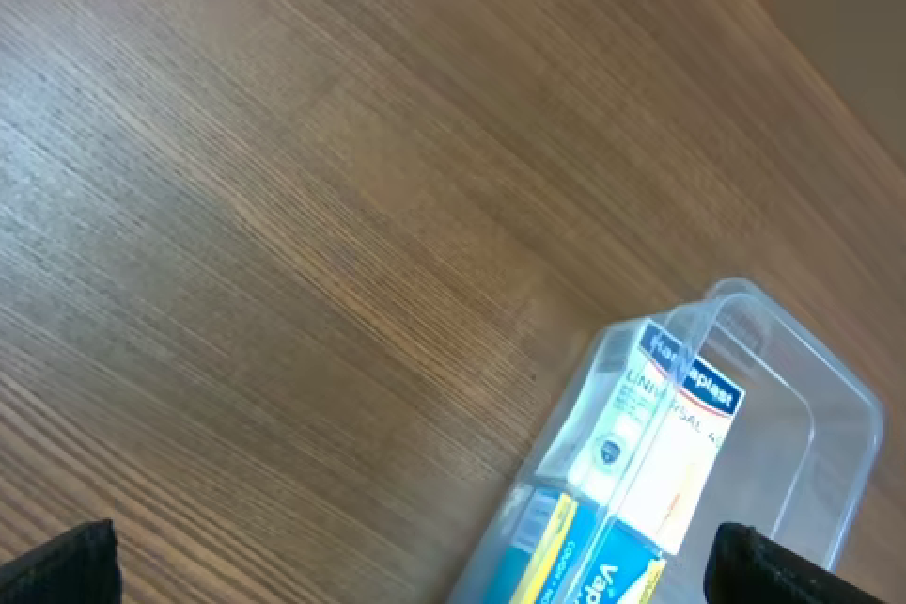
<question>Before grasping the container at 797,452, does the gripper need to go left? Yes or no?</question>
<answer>No</answer>
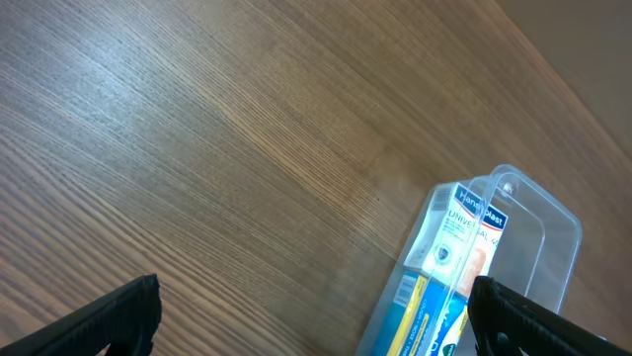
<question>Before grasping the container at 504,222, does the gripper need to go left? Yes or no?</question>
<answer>No</answer>
